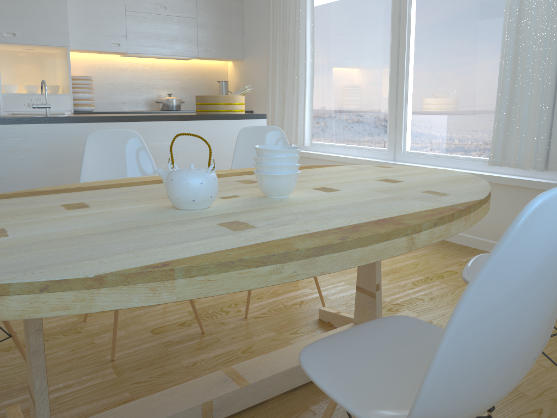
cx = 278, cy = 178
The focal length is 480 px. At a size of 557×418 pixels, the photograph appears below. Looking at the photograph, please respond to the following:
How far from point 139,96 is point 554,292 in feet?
17.2

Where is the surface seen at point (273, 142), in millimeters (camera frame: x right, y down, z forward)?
(-26, -207, 2744)

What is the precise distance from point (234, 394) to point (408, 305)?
1208 mm

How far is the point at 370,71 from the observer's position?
426 centimetres

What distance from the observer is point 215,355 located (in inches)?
77.7

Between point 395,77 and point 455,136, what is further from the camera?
point 395,77

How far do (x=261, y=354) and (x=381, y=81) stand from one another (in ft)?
9.33

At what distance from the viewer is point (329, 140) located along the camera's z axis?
4.77 meters

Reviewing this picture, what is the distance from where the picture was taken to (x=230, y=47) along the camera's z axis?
222 inches

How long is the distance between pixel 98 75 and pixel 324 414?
4.89 metres

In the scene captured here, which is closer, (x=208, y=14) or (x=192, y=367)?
(x=192, y=367)

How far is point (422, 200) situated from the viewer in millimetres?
1472

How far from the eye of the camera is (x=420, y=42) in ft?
12.5

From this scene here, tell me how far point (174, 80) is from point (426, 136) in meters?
3.15

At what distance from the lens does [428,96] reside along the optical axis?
3.78 m

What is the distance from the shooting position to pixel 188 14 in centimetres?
529

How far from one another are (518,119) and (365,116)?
59.9 inches

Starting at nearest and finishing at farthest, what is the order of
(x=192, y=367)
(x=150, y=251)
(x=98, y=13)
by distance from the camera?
(x=150, y=251), (x=192, y=367), (x=98, y=13)

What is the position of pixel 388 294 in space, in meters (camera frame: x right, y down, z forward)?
(0.60, 0.63, 2.61)

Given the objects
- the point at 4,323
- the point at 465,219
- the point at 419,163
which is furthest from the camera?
the point at 419,163

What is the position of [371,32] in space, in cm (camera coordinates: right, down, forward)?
(81, -128, 421)

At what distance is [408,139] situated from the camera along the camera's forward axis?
13.0ft

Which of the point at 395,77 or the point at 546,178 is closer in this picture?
the point at 546,178
